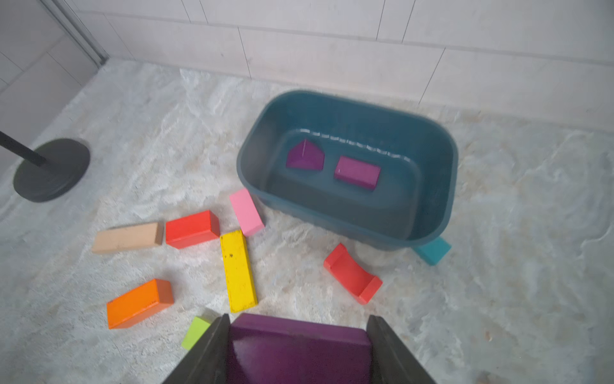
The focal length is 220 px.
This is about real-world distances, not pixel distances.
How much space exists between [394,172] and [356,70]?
0.199m

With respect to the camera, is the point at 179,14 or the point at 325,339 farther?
the point at 179,14

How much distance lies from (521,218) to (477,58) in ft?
0.770

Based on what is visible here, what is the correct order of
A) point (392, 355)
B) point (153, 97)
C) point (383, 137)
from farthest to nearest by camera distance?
point (153, 97), point (383, 137), point (392, 355)

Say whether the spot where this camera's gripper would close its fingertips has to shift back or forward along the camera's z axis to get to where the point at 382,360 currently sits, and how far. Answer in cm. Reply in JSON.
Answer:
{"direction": "back", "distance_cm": 2.0}

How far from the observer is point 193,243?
1.051ft

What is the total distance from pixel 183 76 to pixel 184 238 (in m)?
0.393

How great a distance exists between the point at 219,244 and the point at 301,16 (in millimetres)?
374

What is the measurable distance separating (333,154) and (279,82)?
0.217 metres

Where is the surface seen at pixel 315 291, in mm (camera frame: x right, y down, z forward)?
(22, 115, 293)

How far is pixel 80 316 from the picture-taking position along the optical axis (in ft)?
0.960

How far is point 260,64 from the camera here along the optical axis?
44.6cm

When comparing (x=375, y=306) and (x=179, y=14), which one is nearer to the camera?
(x=375, y=306)

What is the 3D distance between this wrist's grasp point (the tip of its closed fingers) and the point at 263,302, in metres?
0.214

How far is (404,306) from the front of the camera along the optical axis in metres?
0.283

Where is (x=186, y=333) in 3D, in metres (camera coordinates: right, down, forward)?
(-0.145, 0.159, 0.277)

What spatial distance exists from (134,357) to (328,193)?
12.73 inches

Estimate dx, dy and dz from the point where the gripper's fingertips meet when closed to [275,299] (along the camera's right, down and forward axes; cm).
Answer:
(-3.3, 7.3, 19.5)

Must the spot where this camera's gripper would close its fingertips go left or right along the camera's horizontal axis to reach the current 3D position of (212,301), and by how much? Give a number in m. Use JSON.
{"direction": "left", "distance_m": 0.119}

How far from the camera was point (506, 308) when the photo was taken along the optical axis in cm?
27.3

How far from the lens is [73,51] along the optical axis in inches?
20.05

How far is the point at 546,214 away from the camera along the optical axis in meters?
0.313

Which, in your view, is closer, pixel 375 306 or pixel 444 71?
pixel 375 306

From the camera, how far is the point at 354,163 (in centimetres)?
33.3

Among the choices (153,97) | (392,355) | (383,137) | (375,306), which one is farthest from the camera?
(153,97)

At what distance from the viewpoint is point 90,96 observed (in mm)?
501

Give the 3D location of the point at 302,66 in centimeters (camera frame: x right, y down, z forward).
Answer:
(0.6, -24.5, 42.3)
